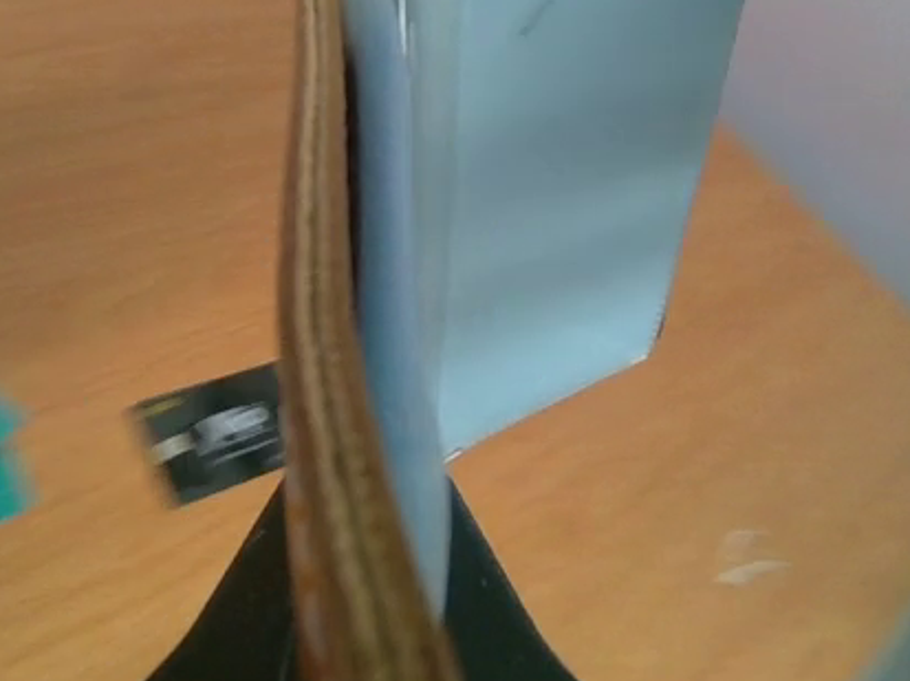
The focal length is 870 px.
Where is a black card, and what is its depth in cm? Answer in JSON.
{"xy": [212, 435], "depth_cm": 40.4}
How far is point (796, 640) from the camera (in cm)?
45.5
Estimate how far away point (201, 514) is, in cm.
37.7
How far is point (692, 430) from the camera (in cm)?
53.0
